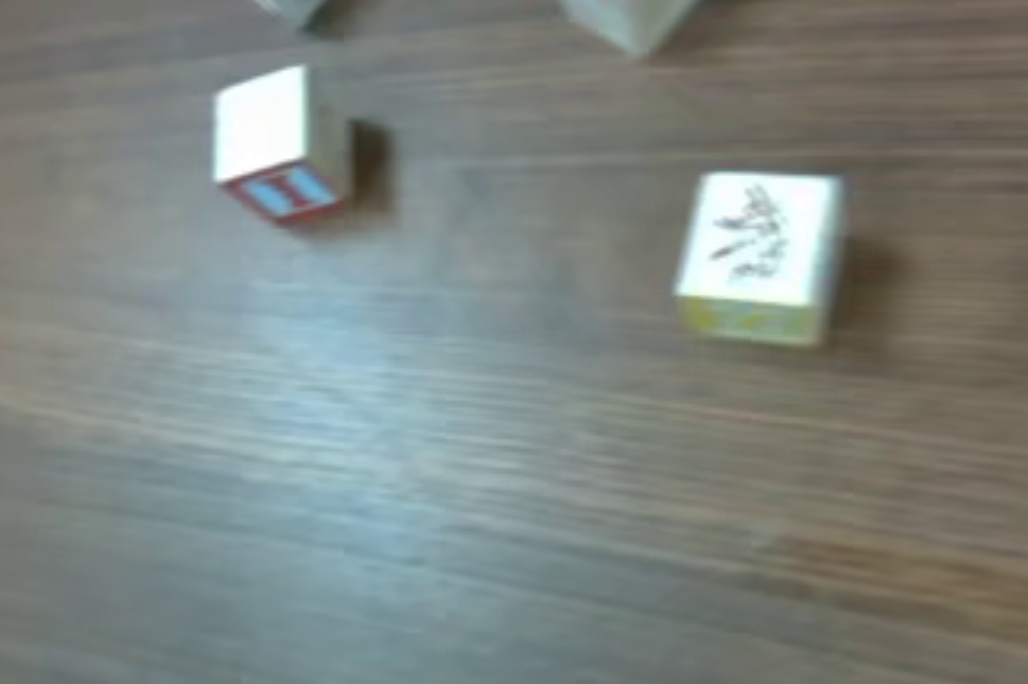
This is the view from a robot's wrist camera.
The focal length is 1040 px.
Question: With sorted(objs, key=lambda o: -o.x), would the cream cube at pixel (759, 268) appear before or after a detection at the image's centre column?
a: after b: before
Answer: b

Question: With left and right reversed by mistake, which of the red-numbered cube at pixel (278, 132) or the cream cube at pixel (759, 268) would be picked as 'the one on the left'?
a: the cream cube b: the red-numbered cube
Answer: a

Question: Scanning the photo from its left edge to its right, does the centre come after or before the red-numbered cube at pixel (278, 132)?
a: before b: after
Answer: b

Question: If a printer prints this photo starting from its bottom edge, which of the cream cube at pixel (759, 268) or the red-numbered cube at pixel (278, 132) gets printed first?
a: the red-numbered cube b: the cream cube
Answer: b

